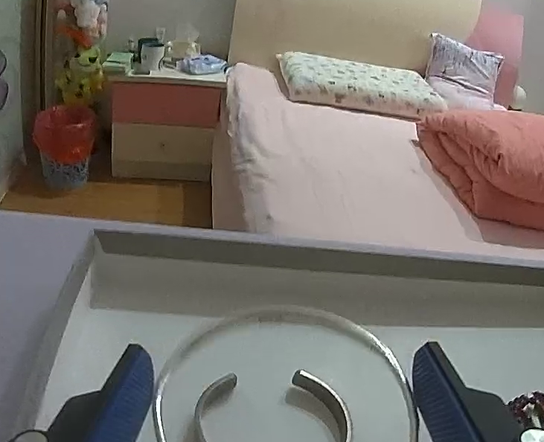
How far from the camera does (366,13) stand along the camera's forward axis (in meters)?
1.91

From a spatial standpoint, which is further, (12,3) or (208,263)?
(12,3)

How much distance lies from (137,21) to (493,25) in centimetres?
173.8

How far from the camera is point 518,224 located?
112.1 centimetres

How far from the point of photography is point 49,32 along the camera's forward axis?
1.72 m

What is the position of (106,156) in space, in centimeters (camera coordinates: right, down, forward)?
(-74.3, -29.2, 194.2)

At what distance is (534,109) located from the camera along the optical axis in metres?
2.31

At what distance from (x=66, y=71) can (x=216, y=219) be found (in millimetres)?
1009

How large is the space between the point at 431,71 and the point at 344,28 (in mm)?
459

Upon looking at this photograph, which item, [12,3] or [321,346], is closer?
[321,346]

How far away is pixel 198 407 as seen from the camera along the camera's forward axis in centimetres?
17.8

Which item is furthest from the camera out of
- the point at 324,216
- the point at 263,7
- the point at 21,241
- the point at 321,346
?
the point at 263,7

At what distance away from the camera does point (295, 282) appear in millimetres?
254

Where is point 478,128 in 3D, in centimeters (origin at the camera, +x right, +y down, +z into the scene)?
(57.3, -26.3, 116.8)

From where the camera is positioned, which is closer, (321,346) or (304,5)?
(321,346)

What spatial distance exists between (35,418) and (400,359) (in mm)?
181

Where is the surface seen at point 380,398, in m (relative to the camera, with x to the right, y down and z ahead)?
(0.053, 0.086, 0.207)

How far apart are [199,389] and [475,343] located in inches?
6.51

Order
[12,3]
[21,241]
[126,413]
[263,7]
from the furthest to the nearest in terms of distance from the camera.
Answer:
1. [263,7]
2. [12,3]
3. [21,241]
4. [126,413]

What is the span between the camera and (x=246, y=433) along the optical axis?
0.18 m

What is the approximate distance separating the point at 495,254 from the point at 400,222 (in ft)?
0.80

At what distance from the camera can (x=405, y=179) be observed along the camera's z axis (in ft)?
4.04

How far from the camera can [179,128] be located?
1804 millimetres
